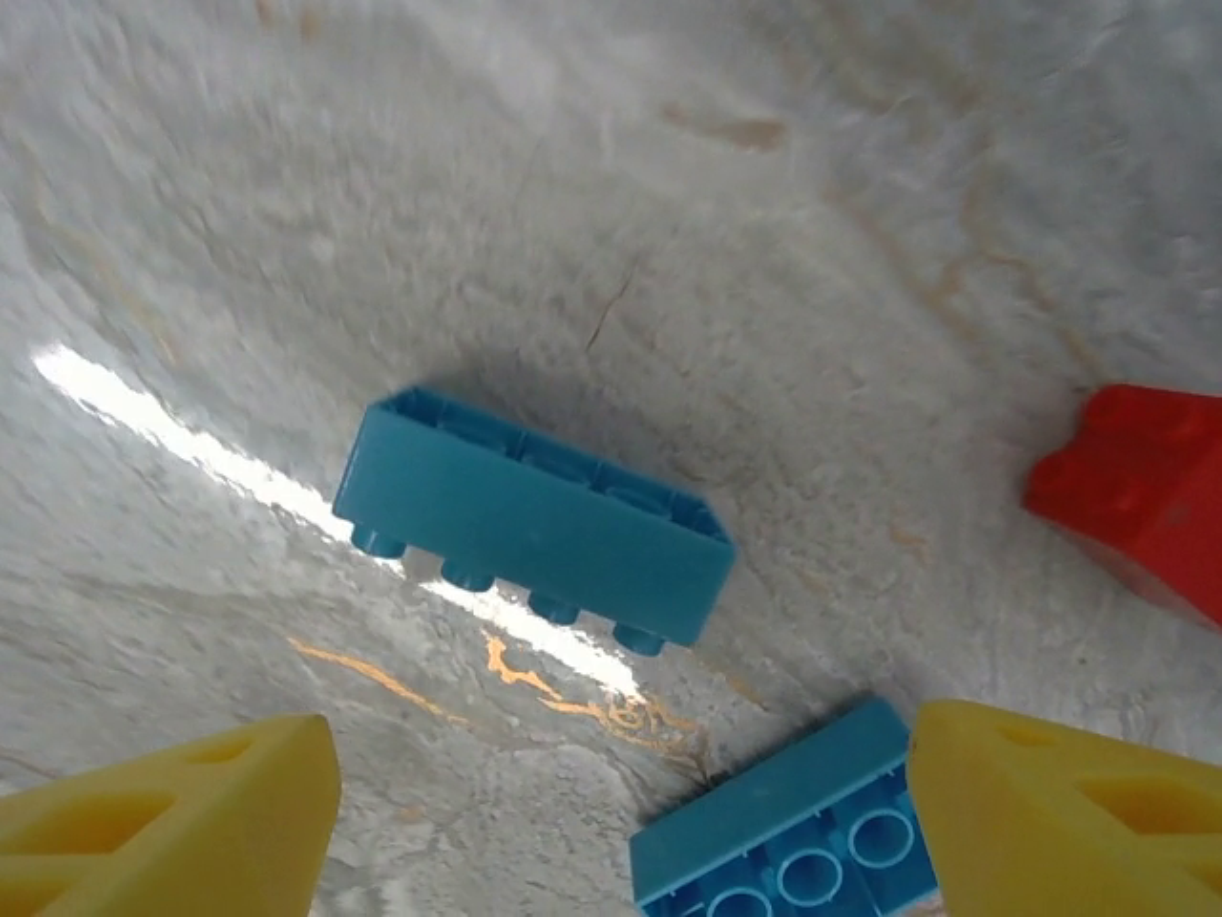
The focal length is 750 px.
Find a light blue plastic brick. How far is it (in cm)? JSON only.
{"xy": [537, 522], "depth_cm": 11.9}
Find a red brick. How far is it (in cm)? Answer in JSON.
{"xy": [1137, 501], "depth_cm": 12.9}
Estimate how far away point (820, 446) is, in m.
0.151
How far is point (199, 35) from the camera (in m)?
0.131
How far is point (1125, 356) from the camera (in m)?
0.151
